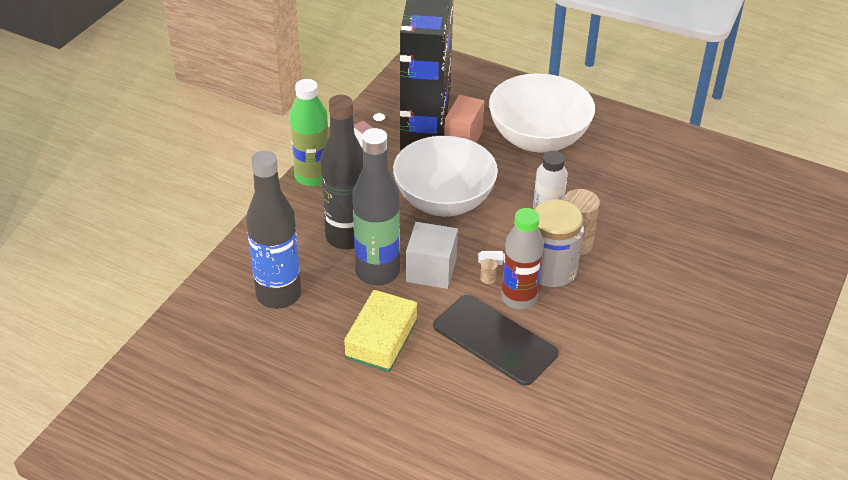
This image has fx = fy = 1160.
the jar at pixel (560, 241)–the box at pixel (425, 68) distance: 0.3 metres
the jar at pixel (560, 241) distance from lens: 1.5 metres
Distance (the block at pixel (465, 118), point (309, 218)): 0.3 metres
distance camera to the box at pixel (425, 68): 1.6 metres
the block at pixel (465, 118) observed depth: 1.7 metres
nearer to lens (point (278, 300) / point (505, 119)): point (278, 300)
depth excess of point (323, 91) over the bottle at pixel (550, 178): 1.7 metres
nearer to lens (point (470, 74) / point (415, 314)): point (415, 314)
